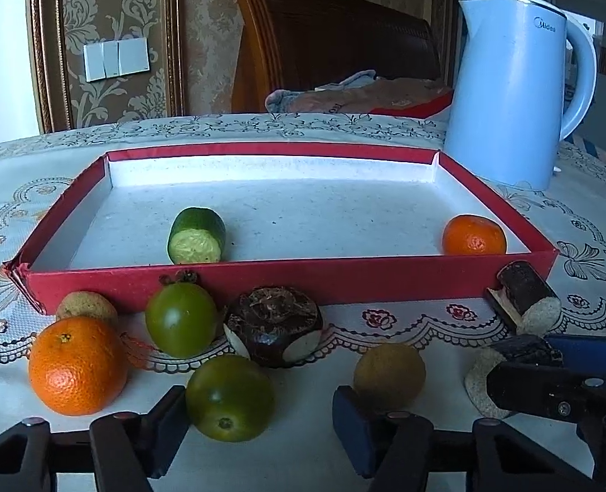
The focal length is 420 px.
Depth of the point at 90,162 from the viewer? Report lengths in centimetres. 42.8 cm
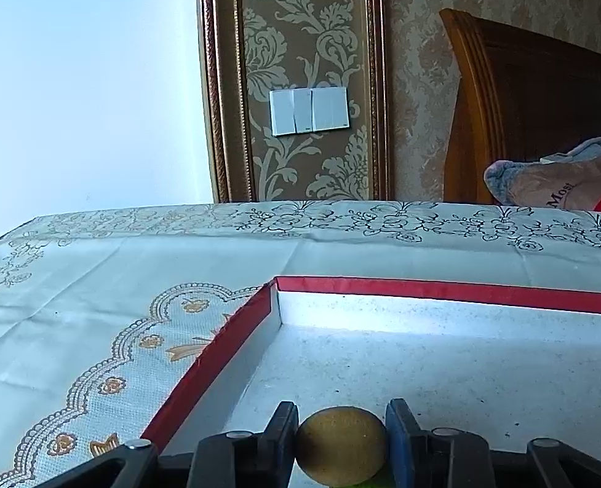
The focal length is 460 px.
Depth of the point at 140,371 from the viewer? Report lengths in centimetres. 26.8 cm
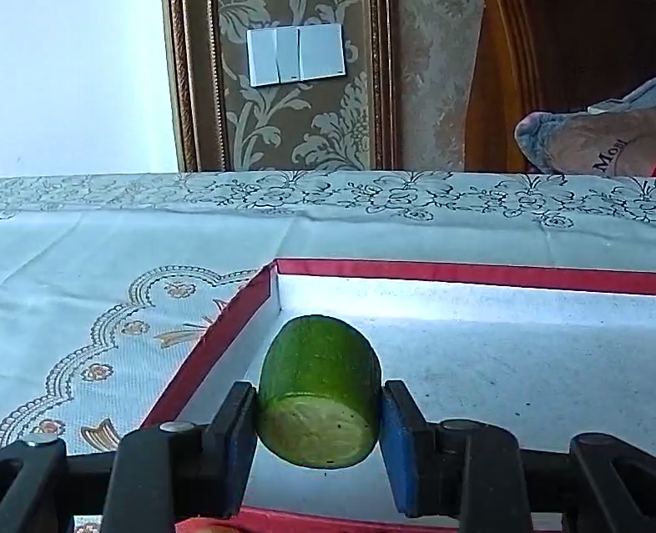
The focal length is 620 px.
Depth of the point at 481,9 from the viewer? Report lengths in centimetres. 124.3 cm
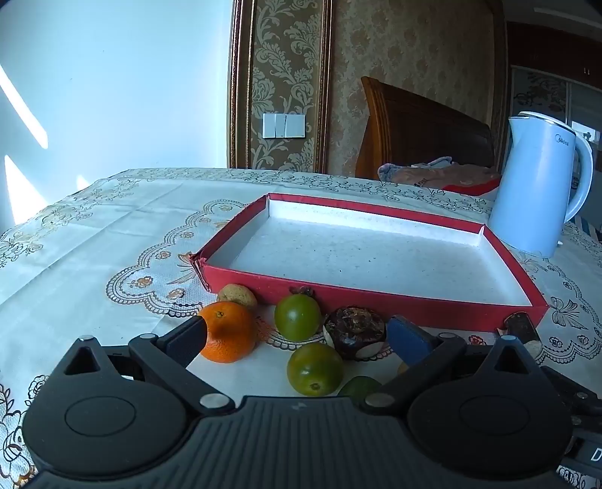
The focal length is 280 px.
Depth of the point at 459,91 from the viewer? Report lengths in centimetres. 161.2 cm
